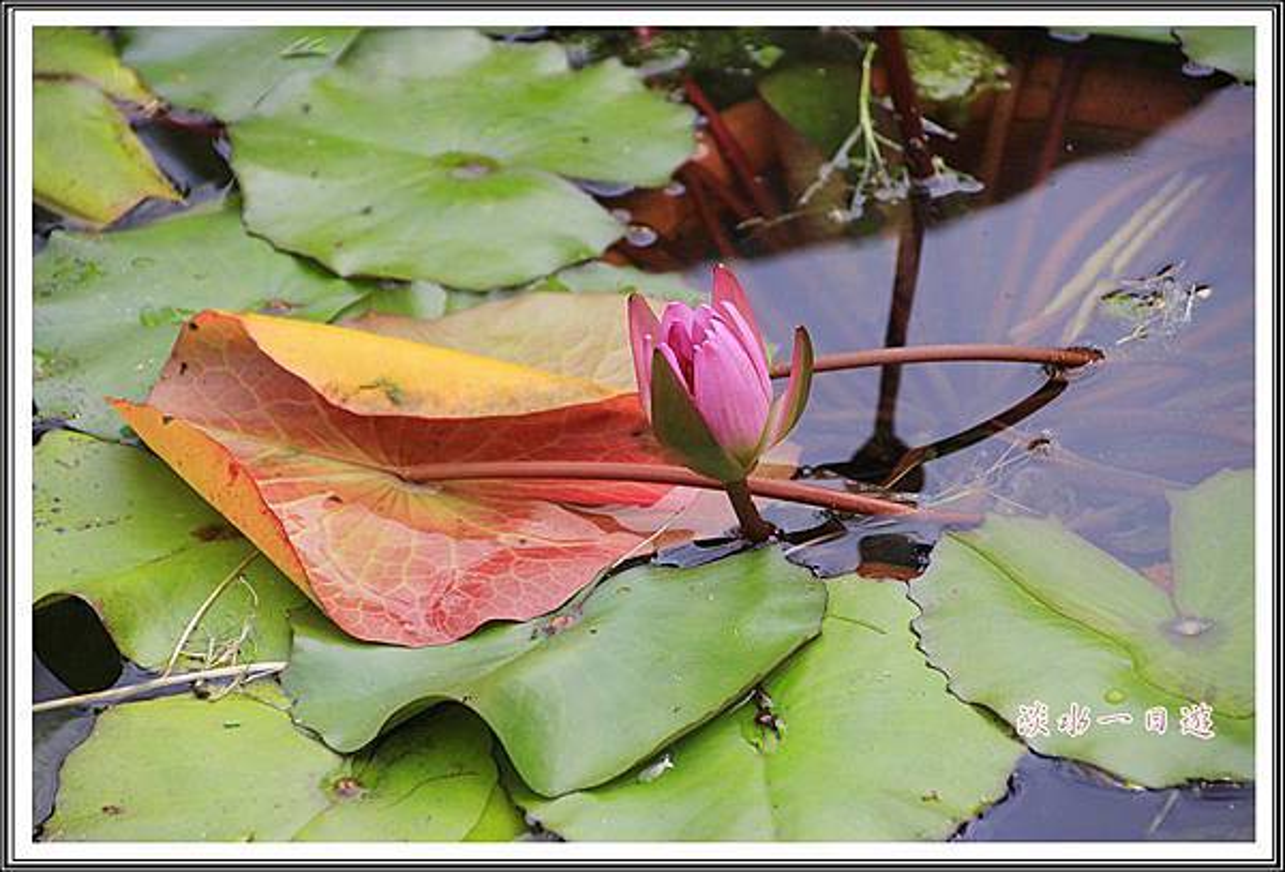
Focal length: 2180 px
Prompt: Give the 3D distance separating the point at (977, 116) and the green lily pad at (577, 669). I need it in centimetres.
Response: Close to 48.2 centimetres.

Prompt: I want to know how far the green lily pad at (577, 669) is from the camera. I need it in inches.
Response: About 33.8 inches.

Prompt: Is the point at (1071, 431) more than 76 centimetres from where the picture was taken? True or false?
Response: true

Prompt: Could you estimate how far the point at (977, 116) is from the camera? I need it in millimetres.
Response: Depth: 1199 millimetres.

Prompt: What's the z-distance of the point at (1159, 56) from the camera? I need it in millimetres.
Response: Close to 1211 millimetres.

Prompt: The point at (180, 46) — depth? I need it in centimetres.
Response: It's roughly 125.1 centimetres from the lens.

